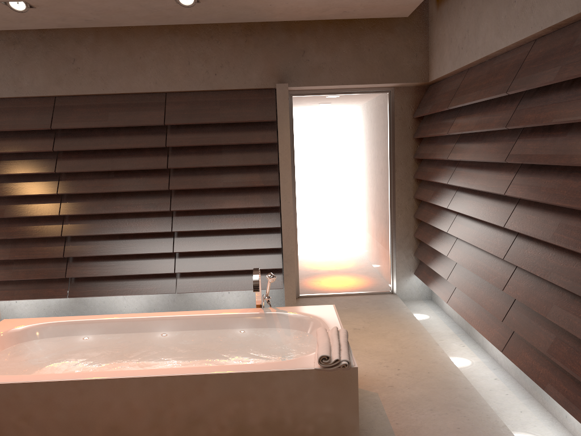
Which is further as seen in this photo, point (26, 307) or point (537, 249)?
point (26, 307)

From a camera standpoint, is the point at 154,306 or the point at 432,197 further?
the point at 154,306

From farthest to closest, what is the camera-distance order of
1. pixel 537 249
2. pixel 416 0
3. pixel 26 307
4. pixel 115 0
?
pixel 26 307 → pixel 416 0 → pixel 115 0 → pixel 537 249

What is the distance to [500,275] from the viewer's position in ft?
10.0

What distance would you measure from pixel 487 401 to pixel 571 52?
196 cm

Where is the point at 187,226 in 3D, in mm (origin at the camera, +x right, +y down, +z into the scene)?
(-926, 79, 4523)

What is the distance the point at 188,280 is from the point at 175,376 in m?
2.50

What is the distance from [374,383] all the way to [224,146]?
8.03ft

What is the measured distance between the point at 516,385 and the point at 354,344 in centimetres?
111

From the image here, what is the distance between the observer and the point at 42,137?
4.44 metres

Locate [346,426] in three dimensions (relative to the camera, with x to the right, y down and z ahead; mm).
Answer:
(247, 917, 2219)

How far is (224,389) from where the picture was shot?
218cm

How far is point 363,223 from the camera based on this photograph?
4.91 meters

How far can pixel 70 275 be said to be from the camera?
4.55 meters

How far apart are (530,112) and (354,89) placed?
90.2 inches

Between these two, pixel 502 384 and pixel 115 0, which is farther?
pixel 115 0

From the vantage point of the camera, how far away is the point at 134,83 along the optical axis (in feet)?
14.5

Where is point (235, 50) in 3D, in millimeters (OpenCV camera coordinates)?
(-483, -1464, 4393)

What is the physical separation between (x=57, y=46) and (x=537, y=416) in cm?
453

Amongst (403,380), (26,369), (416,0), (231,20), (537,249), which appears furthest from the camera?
(231,20)

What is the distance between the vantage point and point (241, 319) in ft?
9.74

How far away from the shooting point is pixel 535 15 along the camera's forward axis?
2612mm

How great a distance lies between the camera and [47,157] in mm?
4467
